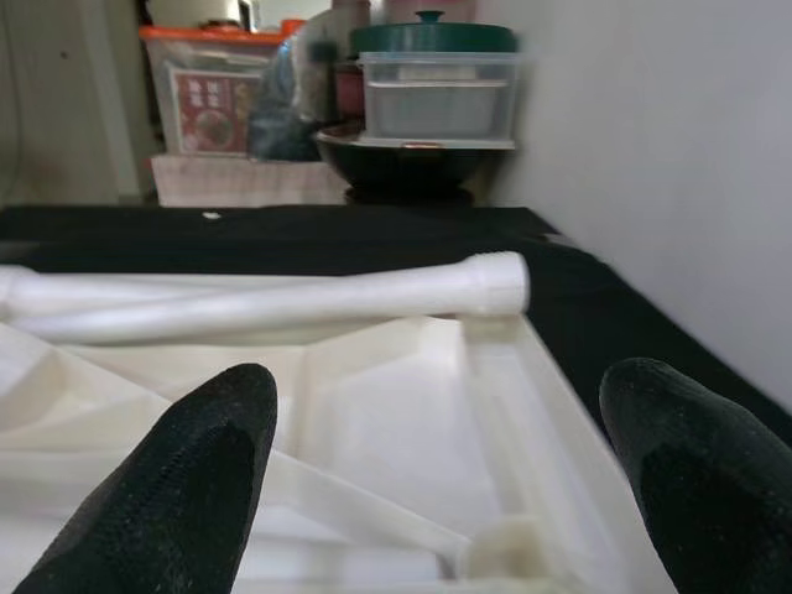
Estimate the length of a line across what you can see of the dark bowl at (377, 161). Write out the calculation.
Actual size ≈ 27.7 cm
Edges: (319, 150), (467, 179)
Size in the image = √((467 − 319)² + (179 − 150)²) = 151 px
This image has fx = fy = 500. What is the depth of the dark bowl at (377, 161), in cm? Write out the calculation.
Distance from the camera = focal length × actual size ÷ size in the image = 500 × 27.7 ÷ 151 = 91.7 cm
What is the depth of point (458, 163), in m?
0.874
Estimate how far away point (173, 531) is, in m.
0.063
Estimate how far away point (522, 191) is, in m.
0.883
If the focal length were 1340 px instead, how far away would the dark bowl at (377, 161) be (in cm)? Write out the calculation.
Distance from the camera = focal length × actual size ÷ size in the image = 1340 × 27.7 ÷ 151 = 245.8 cm
